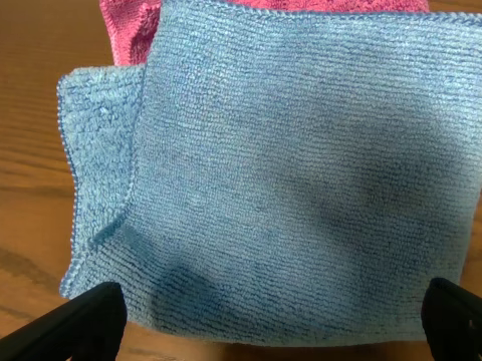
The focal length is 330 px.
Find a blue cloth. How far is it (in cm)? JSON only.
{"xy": [277, 151], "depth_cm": 12.4}
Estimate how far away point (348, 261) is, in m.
0.12
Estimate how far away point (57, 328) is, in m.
0.07
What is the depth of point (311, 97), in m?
0.12
